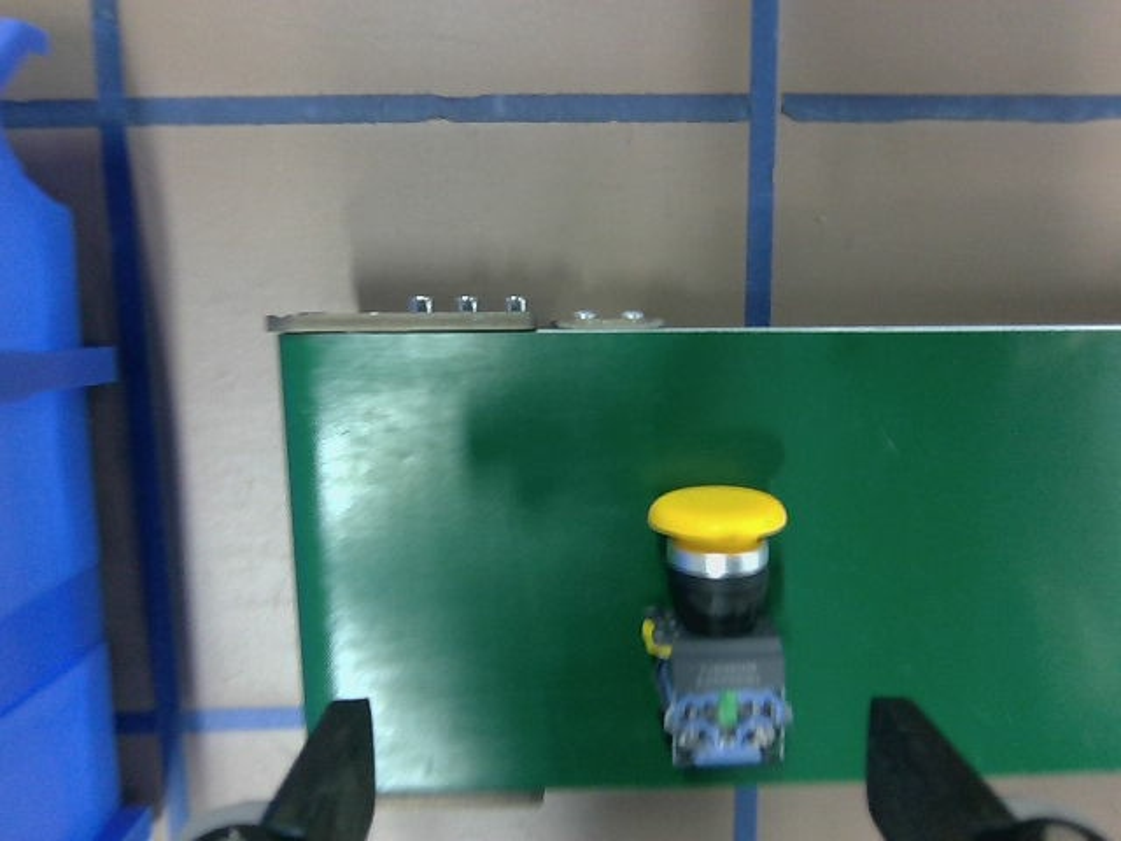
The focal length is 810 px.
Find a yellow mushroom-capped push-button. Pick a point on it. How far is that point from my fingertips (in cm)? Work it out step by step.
Where the fingertips would meet: at (627, 714), depth: about 16.0 cm
Yellow mushroom-capped push-button: at (706, 517), depth: about 25.5 cm
Ahead = object depth - fingertip depth = 25.5 - 16.0 = 9.5 cm
Right of the fingertips: about 3.2 cm
Down from the fingertips: about -2.7 cm
Distance = sqrt(ahead^2 + right^2 + down^2) = sqrt(9.5^2 + 3.2^2 + (-2.7)^2) = 10.4 cm
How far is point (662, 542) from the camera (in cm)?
27.4
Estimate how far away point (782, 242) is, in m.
0.337
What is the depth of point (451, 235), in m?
0.334
